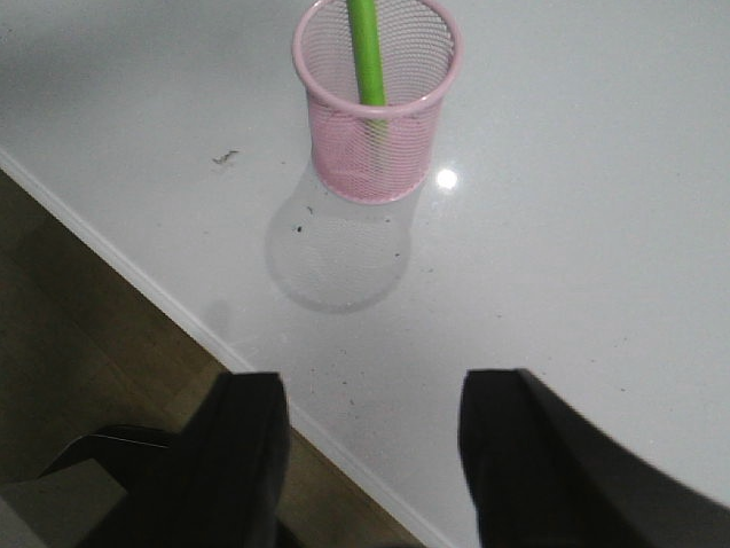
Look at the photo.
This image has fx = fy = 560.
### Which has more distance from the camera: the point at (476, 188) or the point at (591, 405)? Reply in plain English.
The more distant is the point at (476, 188).

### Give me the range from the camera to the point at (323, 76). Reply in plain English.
Estimated at 33.5 cm.

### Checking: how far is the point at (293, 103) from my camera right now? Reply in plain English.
It's 40.4 cm away.

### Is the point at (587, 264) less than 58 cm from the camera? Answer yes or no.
Yes.

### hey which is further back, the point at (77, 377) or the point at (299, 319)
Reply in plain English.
Looks like the point at (77, 377).

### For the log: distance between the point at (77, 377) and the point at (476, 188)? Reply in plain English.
Just about 100.2 cm.

